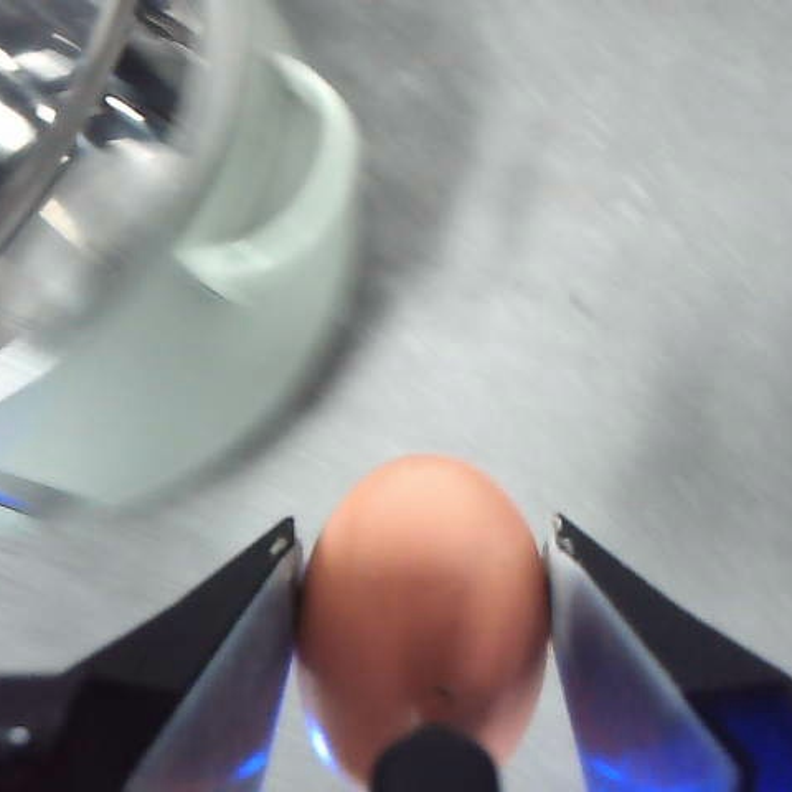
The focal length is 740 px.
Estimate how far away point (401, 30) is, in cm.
38.2
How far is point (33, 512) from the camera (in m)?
0.266
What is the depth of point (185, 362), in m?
0.242
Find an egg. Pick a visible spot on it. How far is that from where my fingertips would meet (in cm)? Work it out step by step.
Where the fingertips would meet: pixel (423, 537), depth: about 13.4 cm
Egg: pixel (423, 622), depth: about 10.3 cm
Forward = object depth - fingertip depth = 10.3 - 13.4 = -3.1 cm
Right of the fingertips: about 0.0 cm
Down from the fingertips: about 0.6 cm
Total distance = sqrt(forward^2 + right^2 + down^2) = sqrt((-3.1)^2 + 0.0^2 + 0.6^2) = 3.2 cm
